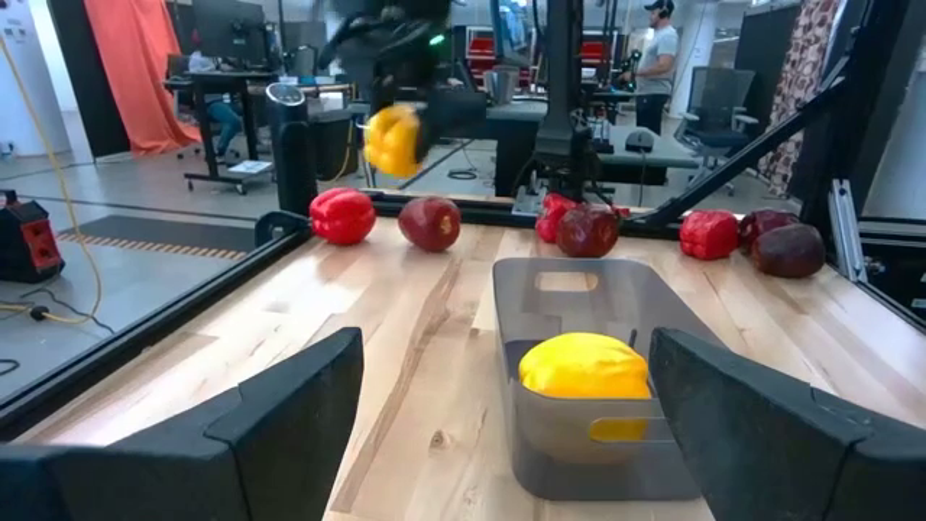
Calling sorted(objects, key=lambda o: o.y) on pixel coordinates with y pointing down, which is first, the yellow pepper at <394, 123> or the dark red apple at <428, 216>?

The yellow pepper.

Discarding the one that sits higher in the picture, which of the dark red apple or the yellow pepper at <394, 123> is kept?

The dark red apple.

